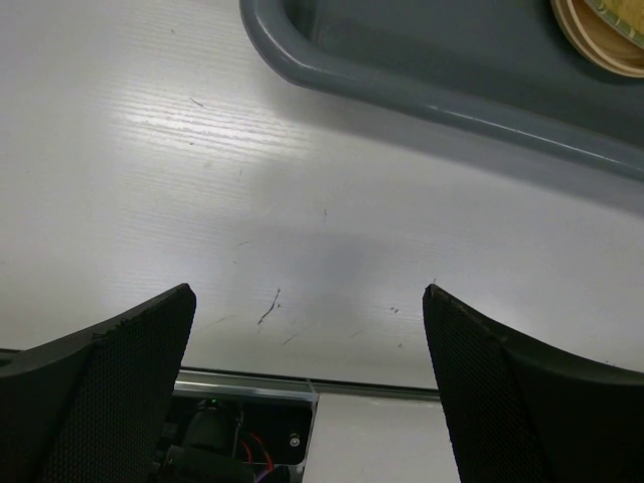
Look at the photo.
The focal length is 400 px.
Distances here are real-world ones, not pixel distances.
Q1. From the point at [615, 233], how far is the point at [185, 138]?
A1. 43.8 cm

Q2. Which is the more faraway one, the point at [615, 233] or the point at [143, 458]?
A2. the point at [615, 233]

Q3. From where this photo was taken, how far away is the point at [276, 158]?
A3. 35.1 cm

